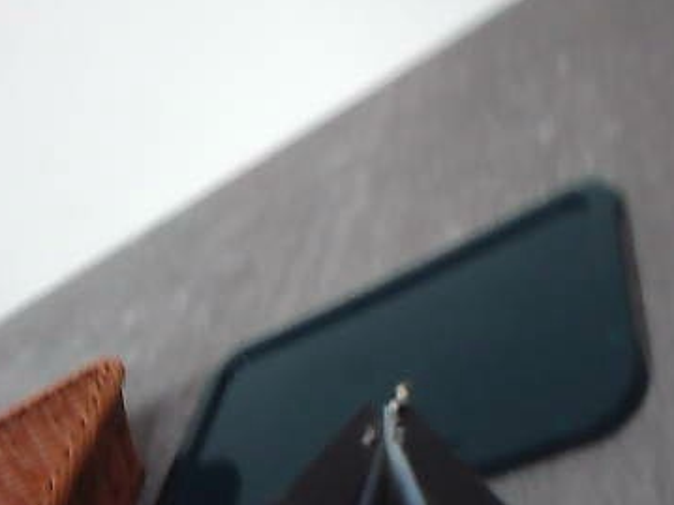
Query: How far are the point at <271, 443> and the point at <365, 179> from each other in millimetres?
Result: I get 260 millimetres.
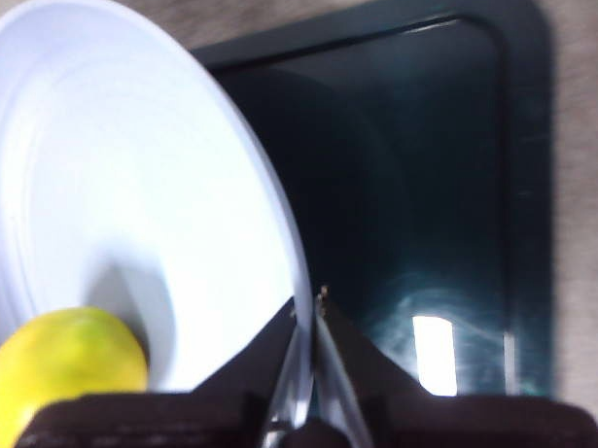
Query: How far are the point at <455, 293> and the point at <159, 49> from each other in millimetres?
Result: I get 125 millimetres.
